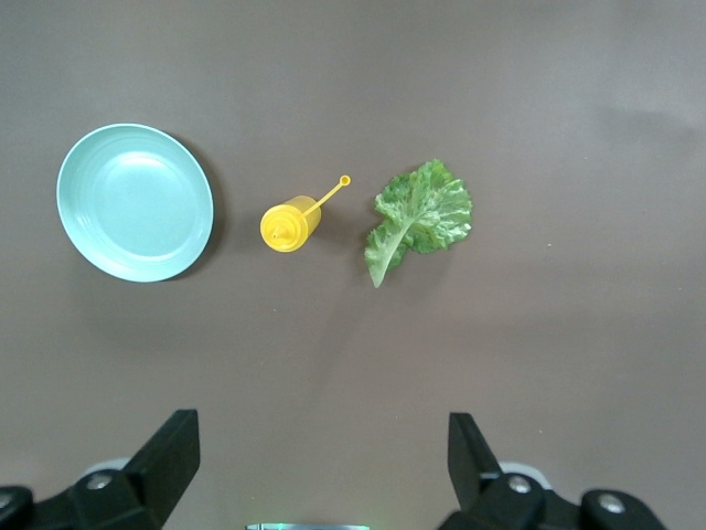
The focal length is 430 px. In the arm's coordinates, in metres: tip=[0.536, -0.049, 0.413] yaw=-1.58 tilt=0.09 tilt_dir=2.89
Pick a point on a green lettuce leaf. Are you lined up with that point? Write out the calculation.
Green lettuce leaf: pixel (425, 204)
Spot straight below the gripper: (350, 249)
Gap right in the picture ≈ 0.095 m
Gap up in the picture ≈ 0.058 m
Picture right, in the arm's axes = (cos(yaw), sin(yaw)) = (cos(-1.58), sin(-1.58)) = (-0.009, -1.000)
Picture up, in the arm's axes = (-sin(yaw), cos(yaw)) = (1.000, -0.009)
Move = gap right × picture right + gap up × picture up = 0.095 × (-0.009, -1.000) + 0.058 × (1.000, -0.009) = (0.057, -0.096) m
Target = tip + move = (0.536, -0.049) + (0.057, -0.096) = (0.593, -0.145) m
Length of the move = √(0.057² + (-0.096)²) = 0.112 m
Lined up (within 0.02 m)? 0.112 ≥ 0.02, so no
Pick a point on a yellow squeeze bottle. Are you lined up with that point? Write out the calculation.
Yellow squeeze bottle: pixel (290, 221)
Spot straight below the gripper: (350, 249)
Gap right in the picture ≈ -0.054 m
Gap up in the picture ≈ 0.053 m
Picture right, in the arm's axes = (cos(yaw), sin(yaw)) = (cos(-1.58), sin(-1.58)) = (-0.009, -1.000)
Picture up, in the arm's axes = (-sin(yaw), cos(yaw)) = (1.000, -0.009)
Move = gap right × picture right + gap up × picture up = -0.054 × (-0.009, -1.000) + 0.053 × (1.000, -0.009) = (0.053, 0.054) m
Target = tip + move = (0.536, -0.049) + (0.053, 0.054) = (0.589, 0.005) m
Length of the move = √(0.053² + 0.054²) = 0.076 m
Lined up (within 0.02 m)? 0.076 ≥ 0.02, so no
